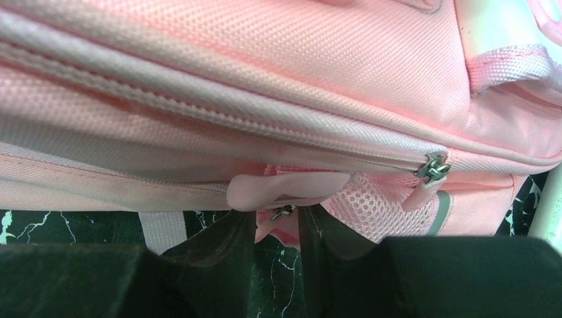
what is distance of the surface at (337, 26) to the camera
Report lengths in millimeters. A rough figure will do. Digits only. 70
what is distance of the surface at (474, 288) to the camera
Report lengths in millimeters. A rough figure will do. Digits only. 31
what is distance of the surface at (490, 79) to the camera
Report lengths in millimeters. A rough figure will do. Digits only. 89
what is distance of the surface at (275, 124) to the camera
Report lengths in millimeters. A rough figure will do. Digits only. 67
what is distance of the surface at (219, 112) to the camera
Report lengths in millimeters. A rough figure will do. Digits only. 63
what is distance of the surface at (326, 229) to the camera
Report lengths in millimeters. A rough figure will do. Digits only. 93
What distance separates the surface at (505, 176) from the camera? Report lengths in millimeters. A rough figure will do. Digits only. 188
